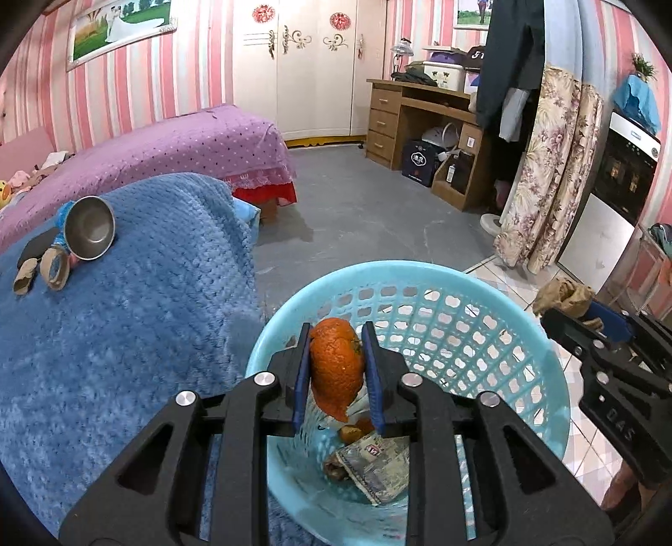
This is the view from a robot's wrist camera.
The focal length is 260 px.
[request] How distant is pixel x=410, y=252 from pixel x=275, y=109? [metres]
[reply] Straight line: 1.868 metres.
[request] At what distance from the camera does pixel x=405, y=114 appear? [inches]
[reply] Somewhere near 65.6 inches.
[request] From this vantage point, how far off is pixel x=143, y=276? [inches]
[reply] Pixel x=143, y=276 sits about 8.2 inches away.
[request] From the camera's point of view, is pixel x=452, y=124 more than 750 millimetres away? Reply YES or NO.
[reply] YES
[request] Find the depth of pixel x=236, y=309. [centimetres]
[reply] The camera is 24.3 centimetres from pixel x=236, y=309.
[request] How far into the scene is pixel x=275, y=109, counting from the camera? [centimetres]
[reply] The depth is 202.1 centimetres.
